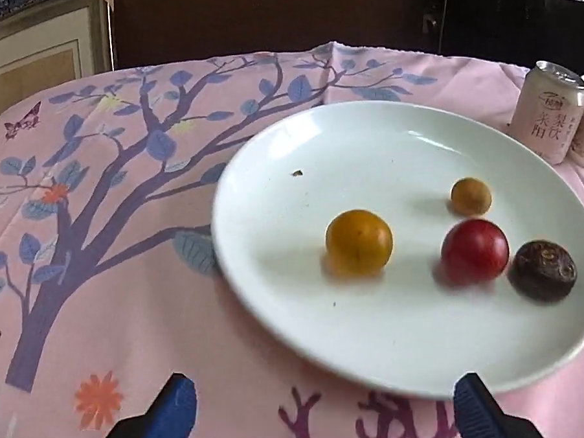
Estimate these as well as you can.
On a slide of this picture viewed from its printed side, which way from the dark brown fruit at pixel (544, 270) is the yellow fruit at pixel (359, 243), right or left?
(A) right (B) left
(B) left

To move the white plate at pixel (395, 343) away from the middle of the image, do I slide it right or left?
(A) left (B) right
(B) right

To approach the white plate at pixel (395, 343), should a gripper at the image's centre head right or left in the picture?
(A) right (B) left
(A) right

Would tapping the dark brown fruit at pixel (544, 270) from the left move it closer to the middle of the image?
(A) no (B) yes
(A) no

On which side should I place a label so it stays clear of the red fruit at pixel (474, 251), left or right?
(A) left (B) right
(A) left

